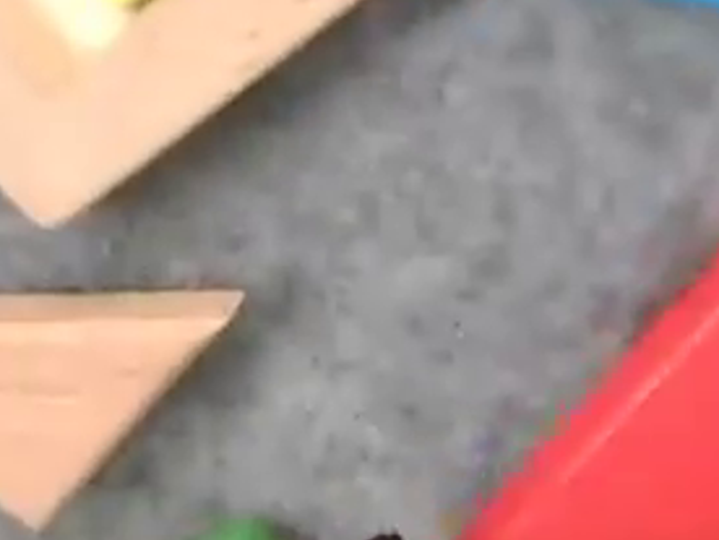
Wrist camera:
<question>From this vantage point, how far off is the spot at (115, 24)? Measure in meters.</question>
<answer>Approximately 0.11 m.</answer>
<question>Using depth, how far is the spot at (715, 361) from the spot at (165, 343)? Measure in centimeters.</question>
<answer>Somewhere around 5 cm.</answer>
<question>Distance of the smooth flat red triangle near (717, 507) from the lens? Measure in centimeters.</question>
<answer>The depth is 11 cm.</answer>
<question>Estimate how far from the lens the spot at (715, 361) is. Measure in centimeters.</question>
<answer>10 cm or so.</answer>
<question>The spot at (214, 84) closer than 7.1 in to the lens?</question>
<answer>Yes</answer>
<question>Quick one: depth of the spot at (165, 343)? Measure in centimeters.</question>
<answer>I'd estimate 11 cm.</answer>
